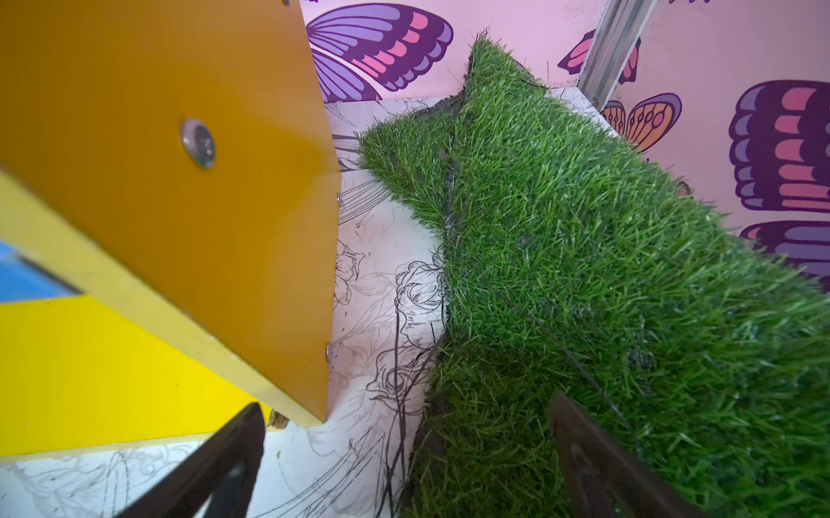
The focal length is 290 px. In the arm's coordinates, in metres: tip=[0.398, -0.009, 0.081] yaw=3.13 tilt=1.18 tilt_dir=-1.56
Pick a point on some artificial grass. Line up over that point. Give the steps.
Artificial grass: pixel (592, 263)
Going straight down, the gripper lands at: (413, 453)
Gap right in the image ~ 0.087 m
Gap up in the image ~ 0.066 m
Image right, in the arm's axes = (cos(yaw), sin(yaw)) = (cos(3.13), sin(3.13)) = (-1.000, 0.012)
Image up, in the arm's axes = (-sin(yaw), cos(yaw)) = (-0.012, -1.000)
Move = gap right * image right + gap up * image up = 0.087 * (-1.000, 0.012) + 0.066 * (-0.012, -1.000) = (-0.088, -0.065) m
Target = tip + move = (0.398, -0.009) + (-0.088, -0.065) = (0.310, -0.074) m
Length of the move = sqrt((-0.088)**2 + (-0.065)**2) = 0.109 m
Already lined up (within 0.02 m)? 0.109 >= 0.02, so no
